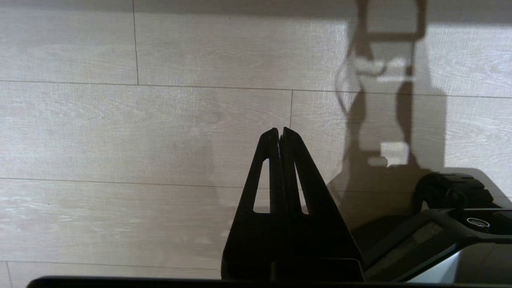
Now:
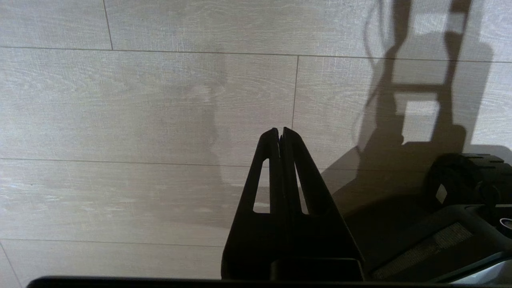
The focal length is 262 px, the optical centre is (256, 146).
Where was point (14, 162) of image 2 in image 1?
[37, 182]
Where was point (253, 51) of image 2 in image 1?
[254, 86]
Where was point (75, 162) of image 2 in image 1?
[92, 182]
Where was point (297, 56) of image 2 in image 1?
[292, 90]
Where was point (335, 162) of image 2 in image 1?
[327, 183]
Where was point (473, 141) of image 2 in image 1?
[448, 164]
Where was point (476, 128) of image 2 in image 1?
[450, 152]
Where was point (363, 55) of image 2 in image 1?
[346, 89]
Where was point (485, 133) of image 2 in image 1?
[459, 157]
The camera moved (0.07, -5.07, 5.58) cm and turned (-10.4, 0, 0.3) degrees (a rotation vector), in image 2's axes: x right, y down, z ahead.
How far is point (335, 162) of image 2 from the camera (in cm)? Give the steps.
Match in image 1: (327, 183)
Lens distortion: small
Corrected for the turn = (327, 183) rotated by (10.4, 0, -0.3) degrees = (326, 135)
Disparity in y = 135 - 162 = -27 px
Pixels from centre = 135 - 146 = -11 px
Depth = (focal length * move down - pixels from centre * move ahead) / disparity = (262 * (-5.07) - (-11) * 5.58) / (-27) = (-1328.34 - (-61.38)) / (-27) = -1266.96 / (-27) = 46.9 cm
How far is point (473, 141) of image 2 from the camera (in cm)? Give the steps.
Match in image 1: (448, 164)
Lens distortion: small
Corrected for the turn = (448, 164) rotated by (10.4, 0, -0.3) degrees = (449, 115)
Disparity in y = 115 - 141 = -26 px
Pixels from centre = 115 - 146 = -31 px
Depth = (focal length * move down - pixels from centre * move ahead) / disparity = (262 * (-5.07) - (-31) * 5.58) / (-26) = (-1328.34 - (-172.98)) / (-26) = -1155.36 / (-26) = 44.4 cm
